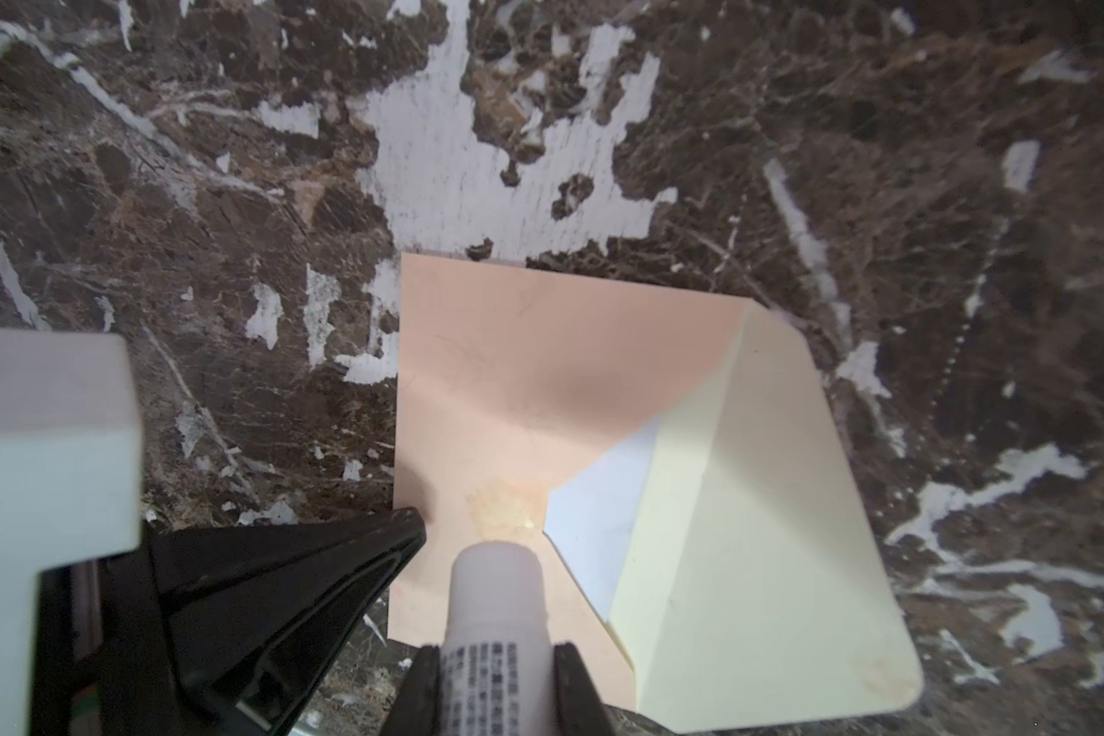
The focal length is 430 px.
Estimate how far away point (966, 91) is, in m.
0.108
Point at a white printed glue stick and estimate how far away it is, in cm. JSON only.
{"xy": [498, 729], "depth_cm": 7.3}
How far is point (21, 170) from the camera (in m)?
0.177
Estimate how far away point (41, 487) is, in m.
0.064
